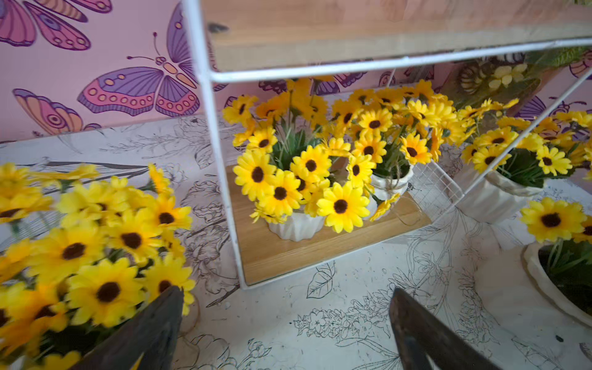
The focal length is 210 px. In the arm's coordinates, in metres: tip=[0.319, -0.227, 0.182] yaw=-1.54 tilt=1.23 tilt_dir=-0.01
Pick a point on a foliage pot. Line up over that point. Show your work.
Foliage pot: at (301, 226)
Where the gripper would land: (272, 350)
Error right in the picture ~ 0.028 m
Error up in the picture ~ 0.110 m
Picture right, in the arm's axes = (cos(yaw), sin(yaw)) = (cos(-1.54), sin(-1.54)) = (0.031, -1.000)
Picture up, in the arm's axes = (-sin(yaw), cos(yaw)) = (1.000, 0.031)
Move = error right * picture right + error up * picture up = 0.028 * (0.031, -1.000) + 0.110 * (1.000, 0.031) = (0.111, -0.025) m
Target = tip + move = (0.319, -0.227) + (0.111, -0.025) = (0.430, -0.252) m
Distance to move = sqrt(0.111**2 + (-0.025)**2) = 0.114 m
Already lined up (within 0.02 m)? 0.114 >= 0.02, so no
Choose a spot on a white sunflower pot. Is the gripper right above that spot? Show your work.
White sunflower pot: at (527, 305)
Where the gripper would land: (272, 350)
Error right in the picture ~ 0.277 m
Error up in the picture ~ 0.033 m
Picture right, in the arm's axes = (cos(yaw), sin(yaw)) = (cos(-1.54), sin(-1.54)) = (0.031, -1.000)
Picture up, in the arm's axes = (-sin(yaw), cos(yaw)) = (1.000, 0.031)
Move = error right * picture right + error up * picture up = 0.277 * (0.031, -1.000) + 0.033 * (1.000, 0.031) = (0.042, -0.276) m
Target = tip + move = (0.319, -0.227) + (0.042, -0.276) = (0.361, -0.503) m
Distance to move = sqrt(0.042**2 + (-0.276)**2) = 0.279 m
Lined up (within 0.02 m)? 0.279 >= 0.02, so no
